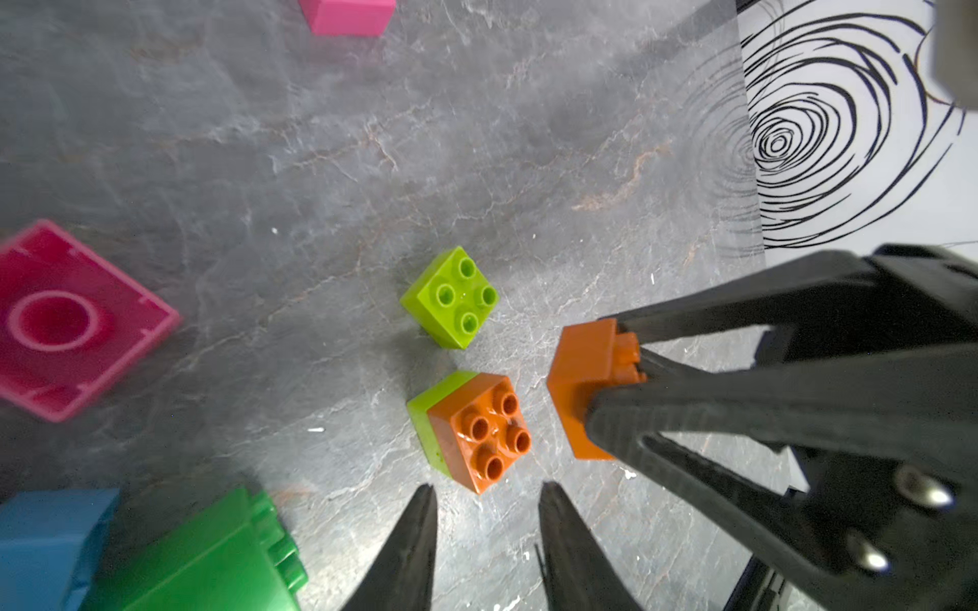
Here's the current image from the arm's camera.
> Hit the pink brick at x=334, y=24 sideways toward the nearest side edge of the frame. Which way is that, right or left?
Left.
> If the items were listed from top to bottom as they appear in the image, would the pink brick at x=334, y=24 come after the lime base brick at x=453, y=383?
No.
